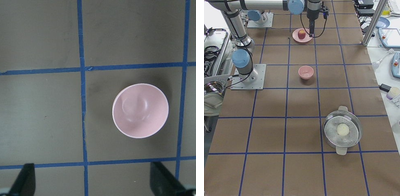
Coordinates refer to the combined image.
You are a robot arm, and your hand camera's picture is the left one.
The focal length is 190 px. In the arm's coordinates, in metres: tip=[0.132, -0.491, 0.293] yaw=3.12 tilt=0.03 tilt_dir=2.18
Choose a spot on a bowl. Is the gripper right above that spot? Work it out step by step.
Bowl: at (140, 110)
Where the gripper would land: (80, 107)
Error right in the picture ≈ 0.141 m
Error up in the picture ≈ -0.013 m
Picture right, in the arm's axes = (cos(yaw), sin(yaw)) = (cos(3.12), sin(3.12)) = (-1.000, 0.022)
Picture up, in the arm's axes = (-sin(yaw), cos(yaw)) = (-0.022, -1.000)
Move = error right × picture right + error up × picture up = 0.141 × (-1.000, 0.022) + (-0.013) × (-0.022, -1.000) = (-0.141, 0.016) m
Goal = tip + move = (0.132, -0.491) + (-0.141, 0.016) = (-0.009, -0.475) m
Length of the move = √((-0.141)² + 0.016²) = 0.142 m
Lined up (within 0.02 m)? 0.142 ≥ 0.02, so no
